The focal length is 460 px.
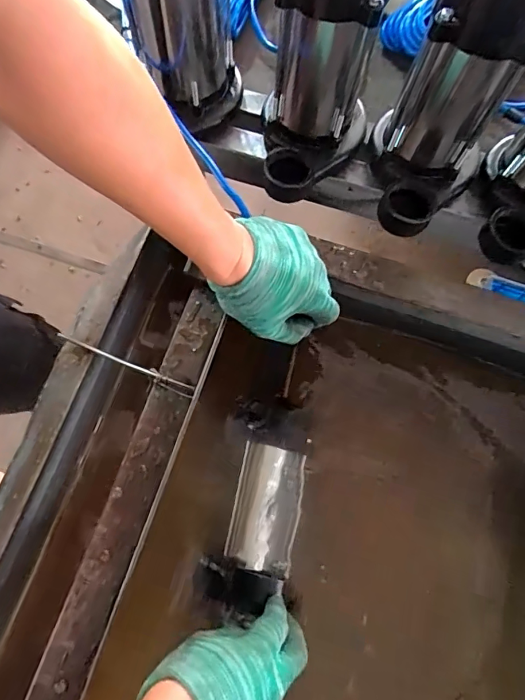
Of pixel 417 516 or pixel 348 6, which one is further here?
pixel 417 516

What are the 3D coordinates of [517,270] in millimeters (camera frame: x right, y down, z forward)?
(321, -103, 586)

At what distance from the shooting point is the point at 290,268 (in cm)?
40.9

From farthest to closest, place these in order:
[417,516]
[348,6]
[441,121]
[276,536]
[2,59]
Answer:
[417,516] > [276,536] > [441,121] > [348,6] > [2,59]

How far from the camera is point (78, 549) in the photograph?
61.1 centimetres

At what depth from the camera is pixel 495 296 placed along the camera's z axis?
0.498 m

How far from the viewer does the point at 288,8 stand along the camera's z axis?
14.66 inches

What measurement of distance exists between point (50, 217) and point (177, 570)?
50.53 inches

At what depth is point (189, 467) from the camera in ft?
1.969

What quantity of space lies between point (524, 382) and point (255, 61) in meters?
0.544

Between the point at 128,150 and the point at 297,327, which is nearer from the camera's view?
the point at 128,150

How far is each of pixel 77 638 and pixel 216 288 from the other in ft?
1.069

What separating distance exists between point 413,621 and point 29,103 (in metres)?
0.630

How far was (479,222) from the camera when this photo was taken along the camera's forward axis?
532 millimetres

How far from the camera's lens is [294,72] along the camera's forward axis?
0.443 m

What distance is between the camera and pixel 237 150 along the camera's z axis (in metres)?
0.533

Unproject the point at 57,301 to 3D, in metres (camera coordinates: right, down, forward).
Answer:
(-0.655, -0.158, 1.415)

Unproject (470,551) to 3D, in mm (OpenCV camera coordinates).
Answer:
(241, 233, 556)

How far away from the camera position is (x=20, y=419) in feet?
4.101

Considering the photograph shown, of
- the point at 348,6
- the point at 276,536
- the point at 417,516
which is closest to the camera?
the point at 348,6

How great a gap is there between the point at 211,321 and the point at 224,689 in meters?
0.306

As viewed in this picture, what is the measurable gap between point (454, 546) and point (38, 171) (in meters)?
1.579

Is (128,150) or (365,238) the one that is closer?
(128,150)
